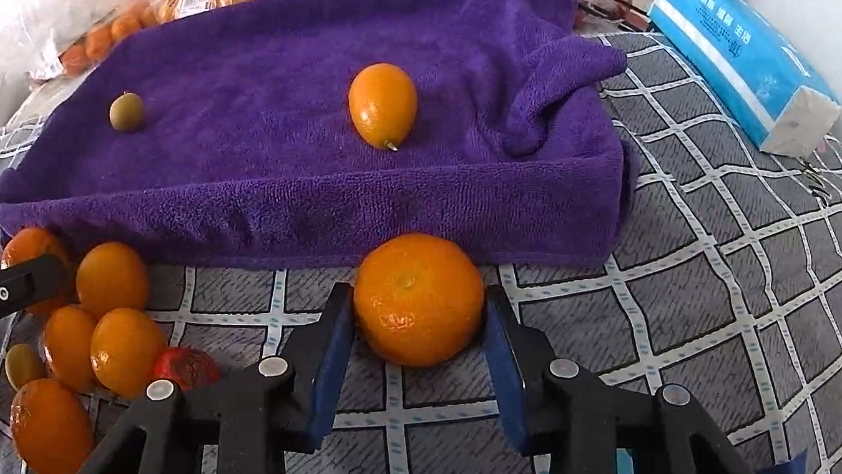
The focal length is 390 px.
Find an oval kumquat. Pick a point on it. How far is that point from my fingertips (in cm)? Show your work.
Where the fingertips would meet: pixel (421, 303), depth ≈ 12.9 cm
Oval kumquat: pixel (383, 105), depth ≈ 16.3 cm
Forward = object depth - fingertip depth = 16.3 - 12.9 = 3.4 cm
Right of the fingertips ≈ -1.6 cm
Down from the fingertips ≈ -7.6 cm
Total distance = sqrt(forward^2 + right^2 + down^2) = sqrt(3.4^2 + (-1.6)^2 + (-7.6)^2) = 8.5 cm
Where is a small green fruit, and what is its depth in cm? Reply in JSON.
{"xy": [125, 112], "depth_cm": 18.8}
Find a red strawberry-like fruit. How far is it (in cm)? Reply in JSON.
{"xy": [186, 365], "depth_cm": 9.7}
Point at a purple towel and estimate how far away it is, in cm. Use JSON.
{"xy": [299, 159], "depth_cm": 17.3}
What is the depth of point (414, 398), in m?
0.106
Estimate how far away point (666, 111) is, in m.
0.188
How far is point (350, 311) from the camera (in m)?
0.104
